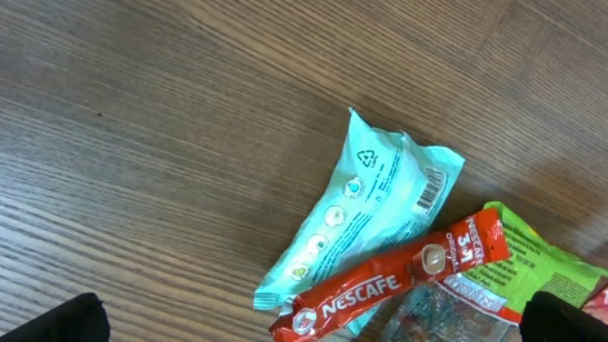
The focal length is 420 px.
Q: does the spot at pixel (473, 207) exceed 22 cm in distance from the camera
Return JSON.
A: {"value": true}
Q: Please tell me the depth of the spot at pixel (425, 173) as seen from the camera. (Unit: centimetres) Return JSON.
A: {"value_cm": 23.5}
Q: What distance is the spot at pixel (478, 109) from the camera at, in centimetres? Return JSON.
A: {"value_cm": 26.0}
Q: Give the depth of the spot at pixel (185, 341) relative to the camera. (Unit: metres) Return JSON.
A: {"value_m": 0.268}
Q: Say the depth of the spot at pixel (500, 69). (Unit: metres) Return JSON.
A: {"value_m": 0.255}
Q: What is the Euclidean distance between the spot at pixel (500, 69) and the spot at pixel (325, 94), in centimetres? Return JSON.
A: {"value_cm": 11.2}
